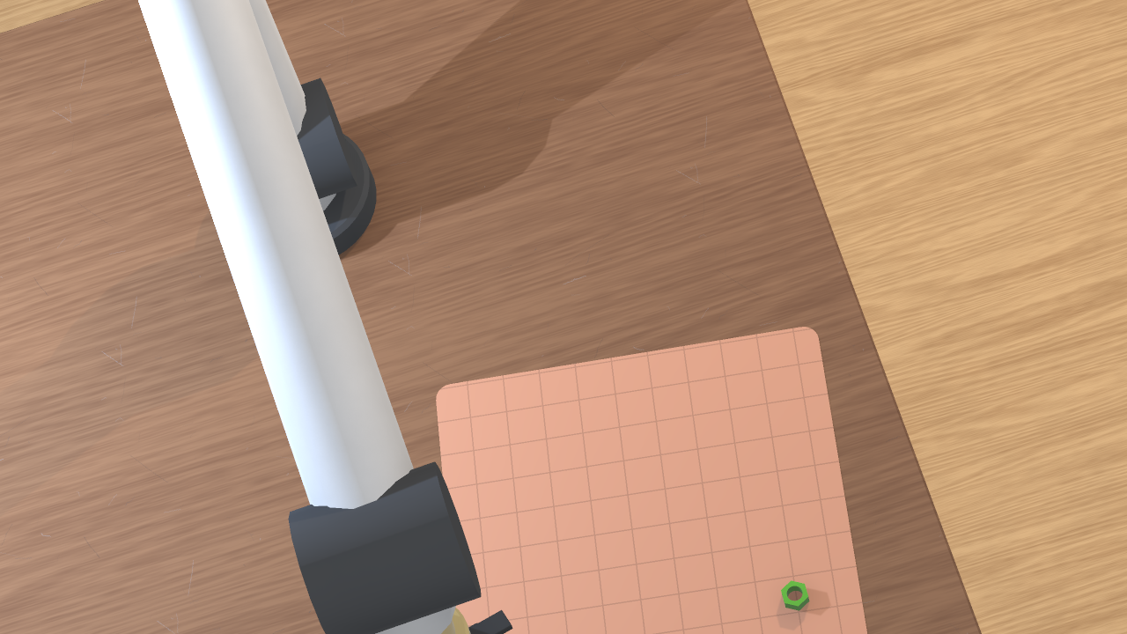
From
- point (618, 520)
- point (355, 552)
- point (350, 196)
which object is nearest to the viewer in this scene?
point (355, 552)

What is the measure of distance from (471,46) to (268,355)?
62.7 cm

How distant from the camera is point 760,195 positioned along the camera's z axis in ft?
7.392

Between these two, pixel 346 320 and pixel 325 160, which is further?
pixel 325 160

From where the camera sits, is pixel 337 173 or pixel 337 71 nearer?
pixel 337 173

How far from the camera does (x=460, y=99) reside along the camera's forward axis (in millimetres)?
2344

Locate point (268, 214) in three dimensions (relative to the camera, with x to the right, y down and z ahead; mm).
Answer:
(-201, -70, 1820)

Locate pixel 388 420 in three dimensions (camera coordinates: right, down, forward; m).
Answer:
(-0.118, 0.070, 1.804)

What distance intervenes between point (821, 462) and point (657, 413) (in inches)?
5.57

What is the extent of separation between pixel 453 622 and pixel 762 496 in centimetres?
34.2

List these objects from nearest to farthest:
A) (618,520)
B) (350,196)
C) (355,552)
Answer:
(355,552), (618,520), (350,196)

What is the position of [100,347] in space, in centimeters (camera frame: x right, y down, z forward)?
(-39.7, 2.6, 228.7)

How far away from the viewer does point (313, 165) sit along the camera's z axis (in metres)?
2.198

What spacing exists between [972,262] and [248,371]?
1.119 metres

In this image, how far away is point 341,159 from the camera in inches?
86.59

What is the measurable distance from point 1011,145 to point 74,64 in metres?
1.212

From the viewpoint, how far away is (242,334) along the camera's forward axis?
2.271 meters

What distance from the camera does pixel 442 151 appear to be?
2.322 meters

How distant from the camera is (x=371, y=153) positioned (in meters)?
2.333

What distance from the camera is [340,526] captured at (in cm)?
176.4

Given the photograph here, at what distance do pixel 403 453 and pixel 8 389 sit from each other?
603mm

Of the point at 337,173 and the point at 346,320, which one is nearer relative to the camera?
the point at 346,320

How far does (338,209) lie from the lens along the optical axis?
2.271m
